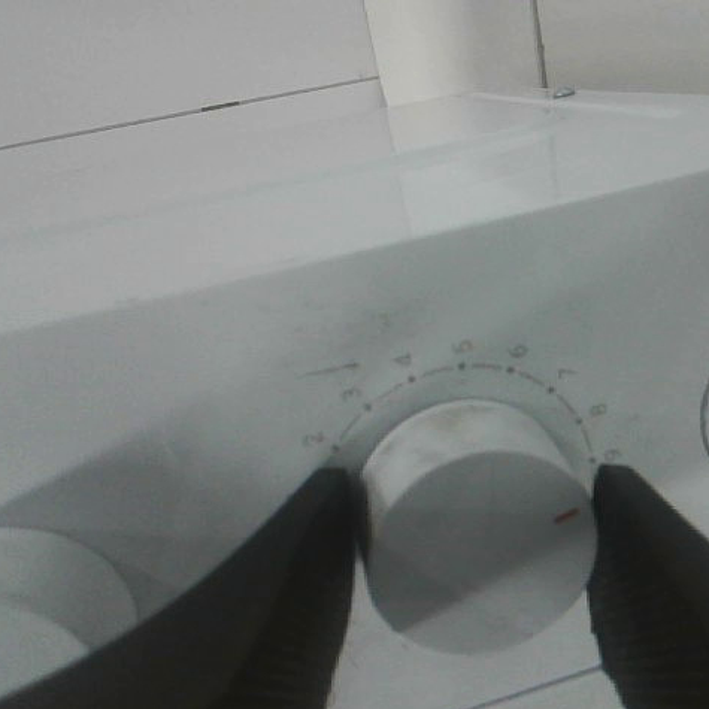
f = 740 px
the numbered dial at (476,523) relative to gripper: 0 centimetres to the right, then 1 centimetre up, then 1 centimetre back
